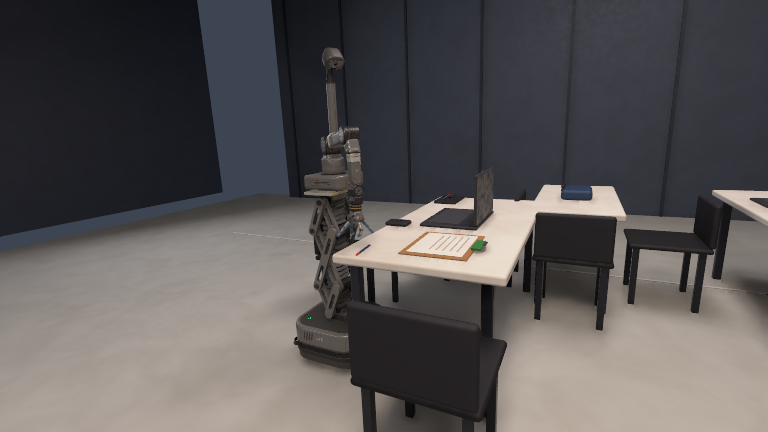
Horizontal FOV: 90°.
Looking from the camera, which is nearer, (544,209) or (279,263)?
(544,209)

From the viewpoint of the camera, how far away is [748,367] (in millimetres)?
2095

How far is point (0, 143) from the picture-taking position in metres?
5.740

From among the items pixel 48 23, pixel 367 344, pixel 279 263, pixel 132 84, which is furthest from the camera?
pixel 132 84

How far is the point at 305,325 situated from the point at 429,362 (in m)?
1.215

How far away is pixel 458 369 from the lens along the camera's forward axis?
1.173m

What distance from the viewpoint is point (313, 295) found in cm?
325.0

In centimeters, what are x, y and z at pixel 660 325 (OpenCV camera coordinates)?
(182.8, 72.4, 255.4)

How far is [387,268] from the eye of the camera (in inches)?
70.96

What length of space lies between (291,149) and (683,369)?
721.3 centimetres

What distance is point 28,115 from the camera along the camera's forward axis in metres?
6.009

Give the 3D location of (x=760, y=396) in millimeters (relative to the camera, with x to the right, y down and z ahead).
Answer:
(1829, 877, 1877)

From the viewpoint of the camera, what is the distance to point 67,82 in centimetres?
643.4

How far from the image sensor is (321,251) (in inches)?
87.09

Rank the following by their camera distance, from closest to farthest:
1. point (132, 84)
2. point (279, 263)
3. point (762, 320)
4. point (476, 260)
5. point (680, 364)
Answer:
point (476, 260)
point (680, 364)
point (762, 320)
point (279, 263)
point (132, 84)

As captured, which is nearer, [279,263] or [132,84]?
[279,263]

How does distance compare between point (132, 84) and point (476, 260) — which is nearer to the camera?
point (476, 260)

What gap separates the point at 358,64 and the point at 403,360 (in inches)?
255.86

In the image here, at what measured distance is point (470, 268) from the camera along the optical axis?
5.465 feet

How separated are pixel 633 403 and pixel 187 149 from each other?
351.26 inches

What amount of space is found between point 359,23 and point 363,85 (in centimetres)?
103.1

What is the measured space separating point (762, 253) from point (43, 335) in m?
6.246

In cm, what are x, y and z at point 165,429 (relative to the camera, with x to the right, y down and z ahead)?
(-103.2, 100.9, 182.6)
